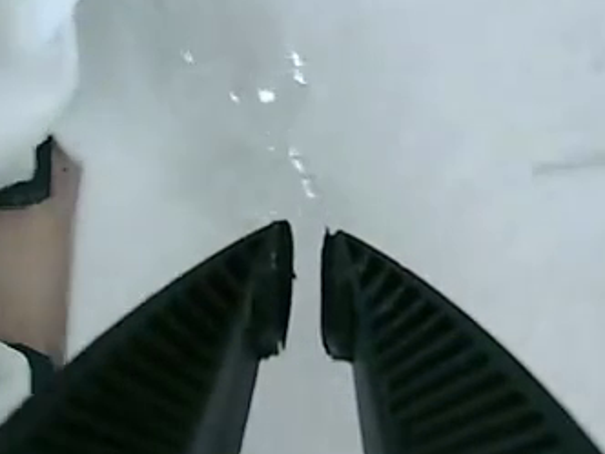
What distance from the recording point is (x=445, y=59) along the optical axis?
26.8 centimetres

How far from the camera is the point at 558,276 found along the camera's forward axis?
244 mm

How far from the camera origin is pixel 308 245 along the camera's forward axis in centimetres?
22.5

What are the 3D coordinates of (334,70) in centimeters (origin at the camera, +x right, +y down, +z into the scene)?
(1.0, -4.9, 25.3)

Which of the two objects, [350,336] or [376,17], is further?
[376,17]

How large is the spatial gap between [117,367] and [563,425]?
2.11 inches

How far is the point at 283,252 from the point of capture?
13.8 centimetres

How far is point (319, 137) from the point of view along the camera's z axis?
24.1 centimetres

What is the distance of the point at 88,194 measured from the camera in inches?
8.42

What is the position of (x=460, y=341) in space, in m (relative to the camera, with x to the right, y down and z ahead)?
(0.021, 0.015, 0.109)

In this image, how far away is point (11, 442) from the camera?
91 mm

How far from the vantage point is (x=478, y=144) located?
0.842 ft

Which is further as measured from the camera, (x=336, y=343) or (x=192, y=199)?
(x=192, y=199)

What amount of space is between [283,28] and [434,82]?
5.2 centimetres

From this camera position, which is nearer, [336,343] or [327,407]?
[336,343]

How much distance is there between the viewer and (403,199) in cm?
24.0

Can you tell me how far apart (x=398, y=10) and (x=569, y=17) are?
2.74 inches

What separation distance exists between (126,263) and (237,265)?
0.087 m

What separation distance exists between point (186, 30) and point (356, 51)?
0.177 feet

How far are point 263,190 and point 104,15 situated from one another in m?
0.070

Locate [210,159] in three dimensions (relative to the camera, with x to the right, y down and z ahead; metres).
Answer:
(-0.025, -0.019, 0.228)
